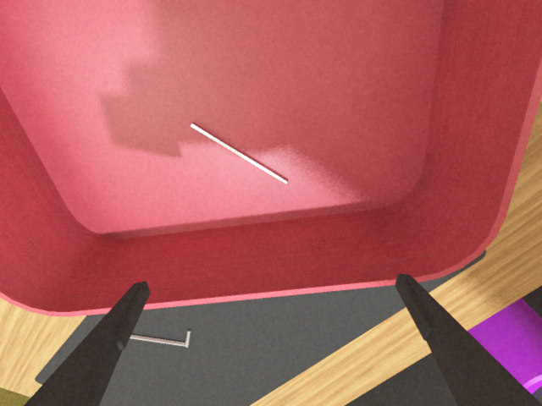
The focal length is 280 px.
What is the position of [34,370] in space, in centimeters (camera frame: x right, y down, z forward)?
(-29.1, 20.5, 34.8)

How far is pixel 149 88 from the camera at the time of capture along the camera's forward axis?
18.9cm

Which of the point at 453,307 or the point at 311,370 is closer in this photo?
the point at 453,307

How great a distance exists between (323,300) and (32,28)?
1.009 ft

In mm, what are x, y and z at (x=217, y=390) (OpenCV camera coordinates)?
(-69, 241, 364)

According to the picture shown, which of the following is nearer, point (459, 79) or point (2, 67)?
point (459, 79)

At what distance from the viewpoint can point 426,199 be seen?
204 millimetres

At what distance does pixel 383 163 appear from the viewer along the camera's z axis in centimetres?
21.4

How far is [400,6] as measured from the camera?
0.167 metres

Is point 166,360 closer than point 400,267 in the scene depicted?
No

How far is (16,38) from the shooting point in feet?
0.577

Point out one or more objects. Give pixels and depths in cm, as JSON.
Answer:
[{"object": "hex key", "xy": [164, 340], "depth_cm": 31.3}, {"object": "bin", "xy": [289, 91], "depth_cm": 19.0}]

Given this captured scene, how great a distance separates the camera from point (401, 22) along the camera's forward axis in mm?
171

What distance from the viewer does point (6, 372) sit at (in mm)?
351

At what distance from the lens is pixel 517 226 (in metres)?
0.245

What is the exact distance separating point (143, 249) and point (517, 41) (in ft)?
0.843

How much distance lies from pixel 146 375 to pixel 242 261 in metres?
0.265

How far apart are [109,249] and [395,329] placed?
29.7 centimetres
